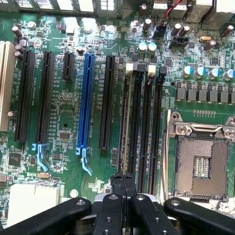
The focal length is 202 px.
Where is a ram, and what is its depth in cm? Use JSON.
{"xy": [125, 122], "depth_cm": 19.6}
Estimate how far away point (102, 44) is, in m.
0.203
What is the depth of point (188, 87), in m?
0.198
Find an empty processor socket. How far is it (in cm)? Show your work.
Pixel: (201, 164)
Edges: (200, 196), (203, 137)
Apparent size = √((203 - 200)² + (196 - 137)²) = 59 px
Actual size ≈ 5.6 cm
Distance = focal length × actual size / apparent size = 202 × 5.6 / 59 = 19.2 cm
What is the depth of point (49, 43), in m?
0.204
